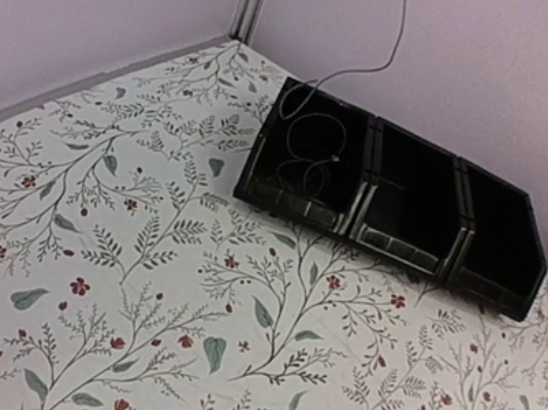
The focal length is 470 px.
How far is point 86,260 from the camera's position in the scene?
15.04 inches

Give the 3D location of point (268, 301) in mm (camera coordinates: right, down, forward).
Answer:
(-4, 88, 420)

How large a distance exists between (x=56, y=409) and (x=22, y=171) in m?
0.247

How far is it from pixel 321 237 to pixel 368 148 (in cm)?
10.9

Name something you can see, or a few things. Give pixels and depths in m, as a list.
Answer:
- black bin [407,252]: 0.470 m

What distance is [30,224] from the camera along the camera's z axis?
0.384 meters

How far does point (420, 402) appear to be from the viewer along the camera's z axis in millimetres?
396

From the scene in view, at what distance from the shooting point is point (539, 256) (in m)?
0.488

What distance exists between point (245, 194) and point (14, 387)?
278mm

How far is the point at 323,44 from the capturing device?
742mm

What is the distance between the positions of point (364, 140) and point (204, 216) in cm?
19.9

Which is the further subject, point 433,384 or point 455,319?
point 455,319

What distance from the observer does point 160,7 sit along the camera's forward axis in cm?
60.9

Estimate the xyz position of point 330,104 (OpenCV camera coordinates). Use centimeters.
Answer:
(6.9, -12.2, 55.8)

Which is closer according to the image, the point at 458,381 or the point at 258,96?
the point at 458,381

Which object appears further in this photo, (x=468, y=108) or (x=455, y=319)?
(x=468, y=108)

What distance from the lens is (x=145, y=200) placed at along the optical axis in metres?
0.452

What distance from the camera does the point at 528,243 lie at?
20.30 inches
